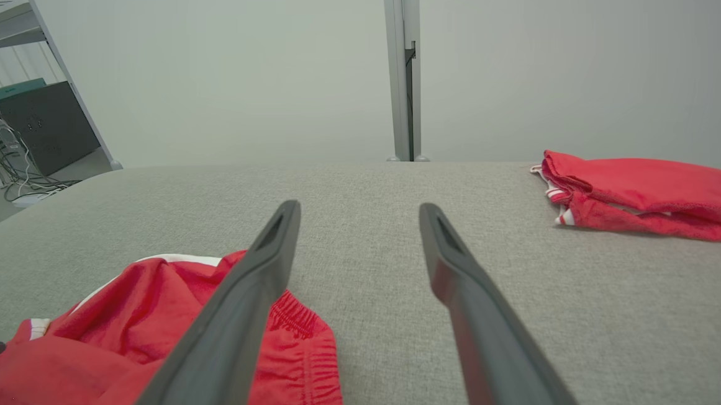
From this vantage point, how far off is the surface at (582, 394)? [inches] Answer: That's 6.4 inches.
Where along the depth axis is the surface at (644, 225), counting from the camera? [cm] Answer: I'd estimate 25.0 centimeters.
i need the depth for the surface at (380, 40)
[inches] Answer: Maybe 24.6 inches.
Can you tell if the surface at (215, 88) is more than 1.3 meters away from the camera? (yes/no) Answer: No.
